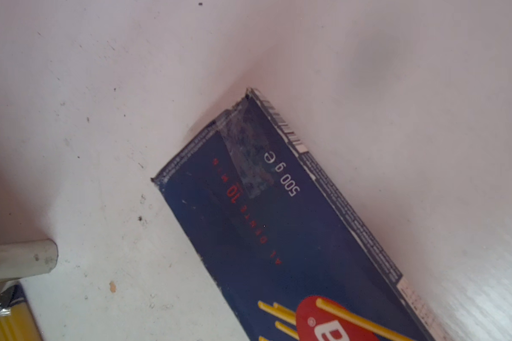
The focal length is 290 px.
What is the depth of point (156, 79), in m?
0.193
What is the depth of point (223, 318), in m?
0.177
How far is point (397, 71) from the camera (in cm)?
14.9
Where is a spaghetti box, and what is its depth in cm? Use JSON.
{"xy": [334, 318], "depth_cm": 11.8}
